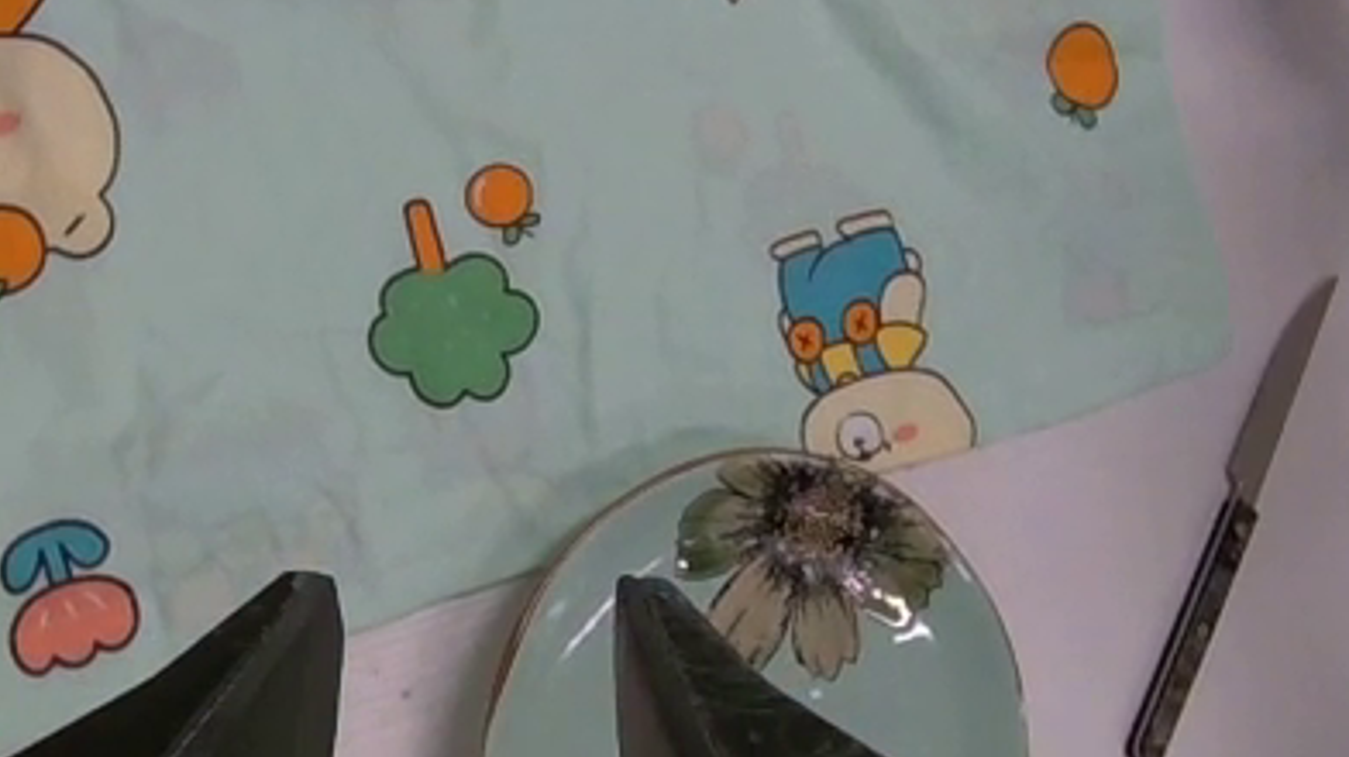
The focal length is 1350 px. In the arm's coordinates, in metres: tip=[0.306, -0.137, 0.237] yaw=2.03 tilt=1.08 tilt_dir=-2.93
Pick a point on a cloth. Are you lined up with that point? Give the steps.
Cloth: at (94, 115)
Going straight down, the gripper lands at: (150, 623)
Gap right in the image: about -0.019 m
Gap up in the image: about 0.133 m
Image right, in the arm's axes = (cos(yaw), sin(yaw)) = (cos(2.03), sin(2.03)) = (-0.443, 0.896)
Image up, in the arm's axes = (-sin(yaw), cos(yaw)) = (-0.896, -0.443)
Move = gap right * image right + gap up * image up = -0.019 * (-0.443, 0.896) + 0.133 * (-0.896, -0.443) = (-0.111, -0.076) m
Target = tip + move = (0.306, -0.137) + (-0.111, -0.076) = (0.195, -0.213) m
Length of the move = sqrt((-0.111)^2 + (-0.076)^2) = 0.135 m
Lined up (within 0.02 m)? 0.135 >= 0.02, so no
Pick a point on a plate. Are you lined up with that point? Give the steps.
Plate: at (920, 665)
Going straight down, the gripper lands at: (150, 623)
Gap right in the image: about 0.255 m
Gap up in the image: about -0.015 m
Image right, in the arm's axes = (cos(yaw), sin(yaw)) = (cos(2.03), sin(2.03)) = (-0.443, 0.896)
Image up, in the arm's axes = (-sin(yaw), cos(yaw)) = (-0.896, -0.443)
Move = gap right * image right + gap up * image up = 0.255 * (-0.443, 0.896) + (-0.015) * (-0.896, -0.443) = (-0.100, 0.235) m
Target = tip + move = (0.306, -0.137) + (-0.100, 0.235) = (0.206, 0.098) m
Length of the move = sqrt((-0.100)^2 + 0.235^2) = 0.255 m
Lined up (within 0.02 m)? 0.255 >= 0.02, so no
